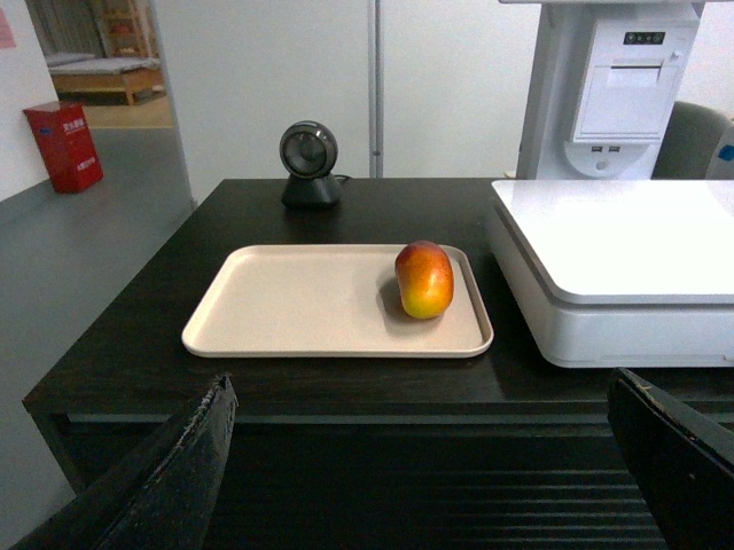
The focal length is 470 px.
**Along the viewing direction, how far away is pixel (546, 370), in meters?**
~0.420 m

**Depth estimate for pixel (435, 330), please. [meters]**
~0.471 m

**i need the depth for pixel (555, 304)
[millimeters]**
~385 mm

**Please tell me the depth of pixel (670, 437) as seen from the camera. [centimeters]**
~8.1 cm

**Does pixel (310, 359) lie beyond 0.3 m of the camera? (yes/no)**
yes

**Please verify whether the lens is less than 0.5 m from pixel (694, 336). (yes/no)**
yes

